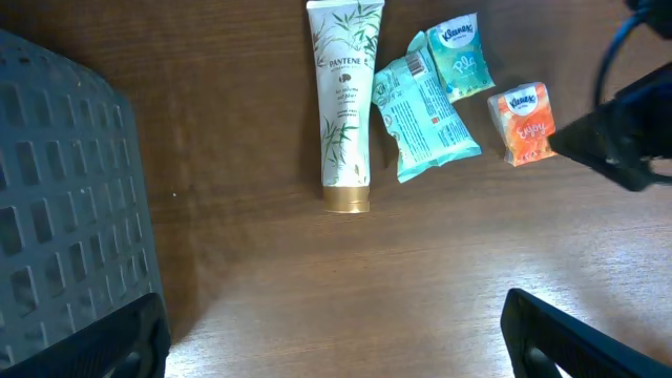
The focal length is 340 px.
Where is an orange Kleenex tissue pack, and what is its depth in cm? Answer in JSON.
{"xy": [524, 124], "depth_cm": 33.8}
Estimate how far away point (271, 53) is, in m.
0.35
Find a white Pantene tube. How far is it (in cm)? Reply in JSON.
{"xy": [344, 103], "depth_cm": 32.1}
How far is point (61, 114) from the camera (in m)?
0.24
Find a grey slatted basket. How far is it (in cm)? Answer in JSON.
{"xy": [63, 189], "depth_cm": 23.3}
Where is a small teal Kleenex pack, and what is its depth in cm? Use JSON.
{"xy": [460, 56], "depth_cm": 32.3}
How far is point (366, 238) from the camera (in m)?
0.39
